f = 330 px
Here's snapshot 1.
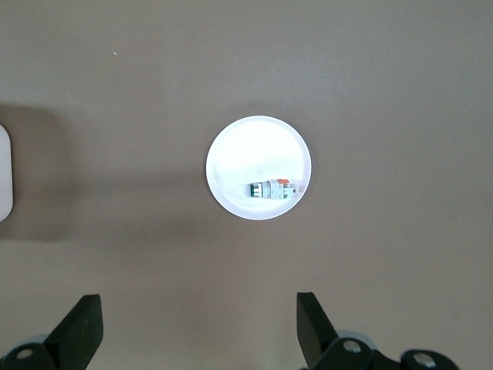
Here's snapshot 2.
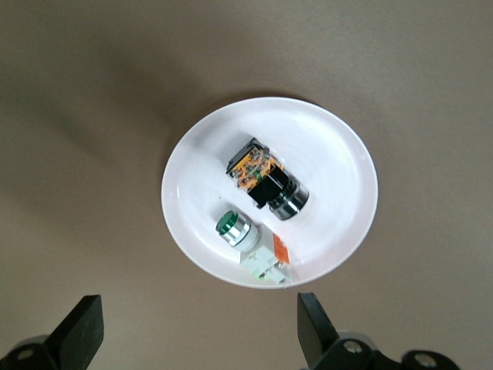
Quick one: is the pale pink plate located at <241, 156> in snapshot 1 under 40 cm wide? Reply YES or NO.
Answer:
YES
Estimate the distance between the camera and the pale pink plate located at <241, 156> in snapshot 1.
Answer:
59.1 cm
